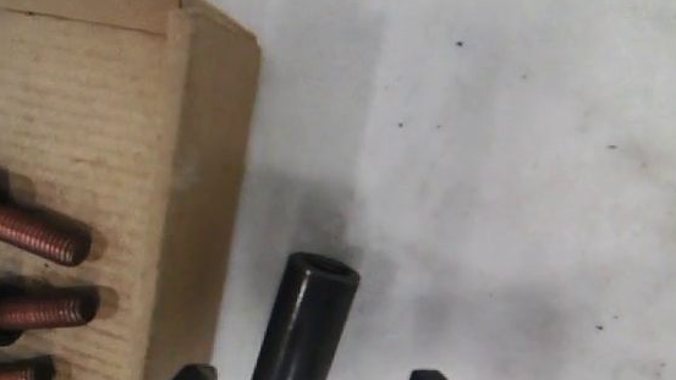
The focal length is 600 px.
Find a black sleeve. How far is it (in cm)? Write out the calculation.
Position in the image: (306, 329)
Opposite edges: (269, 319), (337, 342)
Span in pixels = sqrt((337 - 269)^2 + (342 - 319)^2) = 72 px
Real span ≈ 1.7 cm
Distance = focal length * real span / span in pixels = 600 * 1.7 / 72 = 14.2 cm
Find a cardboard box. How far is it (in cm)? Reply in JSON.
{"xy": [70, 127], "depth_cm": 16.6}
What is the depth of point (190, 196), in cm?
12.7
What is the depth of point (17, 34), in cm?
16.7
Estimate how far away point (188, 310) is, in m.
0.141
